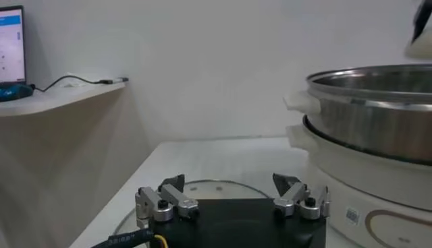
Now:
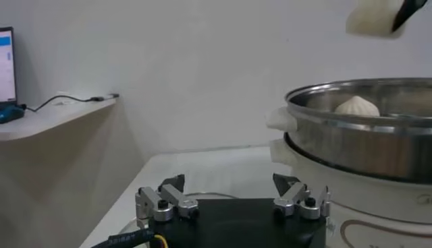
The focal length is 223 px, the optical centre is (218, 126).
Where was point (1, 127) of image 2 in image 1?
[8, 103]
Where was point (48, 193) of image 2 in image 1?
[55, 176]
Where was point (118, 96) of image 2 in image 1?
[127, 80]
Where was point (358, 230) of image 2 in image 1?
[386, 221]
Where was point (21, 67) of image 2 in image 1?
[31, 48]
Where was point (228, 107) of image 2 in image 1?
[240, 95]
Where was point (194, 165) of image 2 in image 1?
[202, 152]
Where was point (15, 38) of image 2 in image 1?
[25, 18]
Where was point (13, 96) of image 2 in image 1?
[22, 76]
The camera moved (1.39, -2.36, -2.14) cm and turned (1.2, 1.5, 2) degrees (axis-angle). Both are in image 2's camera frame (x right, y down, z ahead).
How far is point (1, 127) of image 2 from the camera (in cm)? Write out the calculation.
Match in image 1: (8, 103)
Lens distortion: small
Corrected for the turn = (8, 103) rotated by (-1.2, -1.5, -2) degrees = (-4, 115)
Disparity in y = 115 − 127 = -12 px
Pixels from centre = 115 − 126 = -11 px
Depth = (focal length × move down − pixels from centre × move ahead) ÷ disparity = (223 × (-2.36) − (-11) × (-2.14)) ÷ (-12) = (-526.28 − 23.54) ÷ (-12) = -549.82 ÷ (-12) = 45.8 cm
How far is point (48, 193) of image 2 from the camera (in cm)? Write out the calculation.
Match in image 1: (55, 176)
Lens distortion: small
Corrected for the turn = (55, 176) rotated by (-1.2, -1.5, -2) degrees = (47, 188)
Disparity in y = 188 − 193 = -5 px, too small to triangulate
Depth by eye ≈ 85.8 cm
